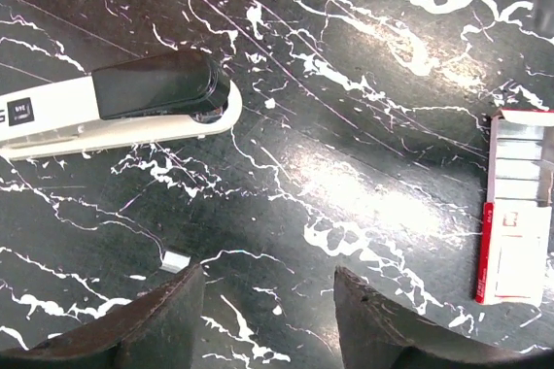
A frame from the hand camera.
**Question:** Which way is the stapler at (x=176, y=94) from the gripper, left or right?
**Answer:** left

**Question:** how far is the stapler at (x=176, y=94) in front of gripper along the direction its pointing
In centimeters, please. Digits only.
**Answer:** 9

